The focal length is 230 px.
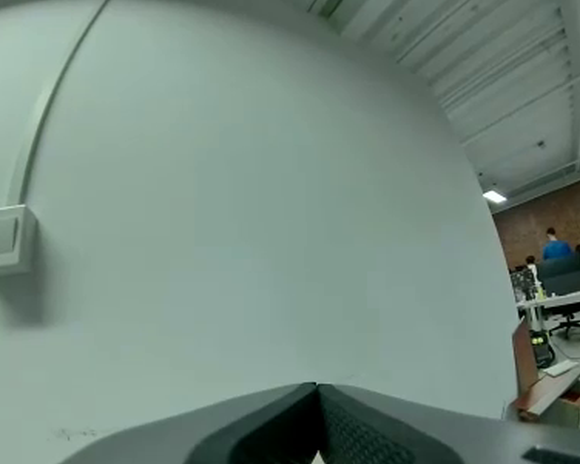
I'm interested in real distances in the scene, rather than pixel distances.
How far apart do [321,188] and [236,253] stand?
0.26 metres

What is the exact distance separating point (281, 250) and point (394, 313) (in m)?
0.32

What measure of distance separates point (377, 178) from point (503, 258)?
1.29 metres

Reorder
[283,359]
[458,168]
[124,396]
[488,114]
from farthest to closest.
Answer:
[488,114]
[458,168]
[283,359]
[124,396]

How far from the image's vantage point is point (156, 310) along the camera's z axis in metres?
0.31

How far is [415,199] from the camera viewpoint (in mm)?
760

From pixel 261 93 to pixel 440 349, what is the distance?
34.76 inches

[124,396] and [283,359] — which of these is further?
[283,359]

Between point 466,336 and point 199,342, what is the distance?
86.7 centimetres

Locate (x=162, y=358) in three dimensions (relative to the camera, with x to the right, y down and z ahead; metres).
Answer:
(-0.186, 0.172, 0.283)

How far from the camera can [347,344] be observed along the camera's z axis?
0.42 metres

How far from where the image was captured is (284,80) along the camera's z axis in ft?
2.17

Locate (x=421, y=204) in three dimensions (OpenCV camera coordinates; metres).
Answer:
(0.475, -0.114, 0.774)

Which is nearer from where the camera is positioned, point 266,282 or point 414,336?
point 266,282

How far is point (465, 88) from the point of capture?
1.61m

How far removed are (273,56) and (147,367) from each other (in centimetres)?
88.2

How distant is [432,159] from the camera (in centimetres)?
100.3

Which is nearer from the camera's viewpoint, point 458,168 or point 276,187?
point 276,187

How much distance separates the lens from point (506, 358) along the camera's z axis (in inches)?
31.24

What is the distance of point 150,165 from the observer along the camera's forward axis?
1.272ft

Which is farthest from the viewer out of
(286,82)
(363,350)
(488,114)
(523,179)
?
(523,179)

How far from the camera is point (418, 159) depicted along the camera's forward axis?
0.91m

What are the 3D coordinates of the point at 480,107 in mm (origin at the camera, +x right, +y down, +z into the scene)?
(1839, -1344, 1807)
